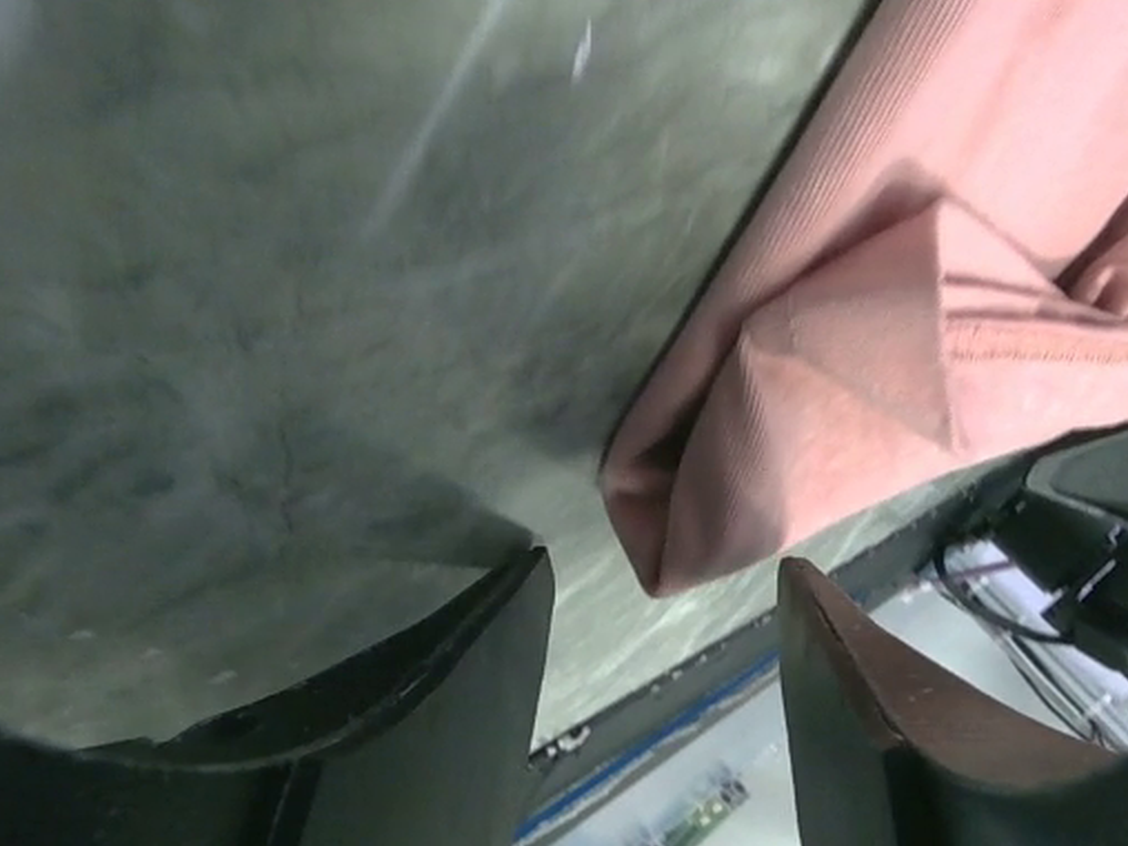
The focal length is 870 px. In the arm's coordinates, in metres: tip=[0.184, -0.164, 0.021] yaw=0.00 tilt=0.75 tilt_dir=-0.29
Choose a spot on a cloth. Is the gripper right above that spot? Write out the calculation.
Cloth: pixel (1031, 232)
Going straight down, the gripper lands at: (659, 572)
Offset right in the image ≈ 0.105 m
Offset up in the image ≈ 0.005 m
Image right, in the arm's axes = (cos(yaw), sin(yaw)) = (cos(0.00), sin(0.00)) = (1.000, 0.000)
Image up, in the arm's axes = (-sin(yaw), cos(yaw)) = (0.000, 1.000)
Move = offset right × image right + offset up × image up = 0.105 × (1.000, 0.000) + 0.005 × (0.000, 1.000) = (0.105, 0.005) m
Target = tip + move = (0.184, -0.164) + (0.105, 0.005) = (0.289, -0.159) m
Distance to move = √(0.105² + 0.005²) = 0.105 m
Lined up (within 0.02 m)? 0.105 ≥ 0.02, so no
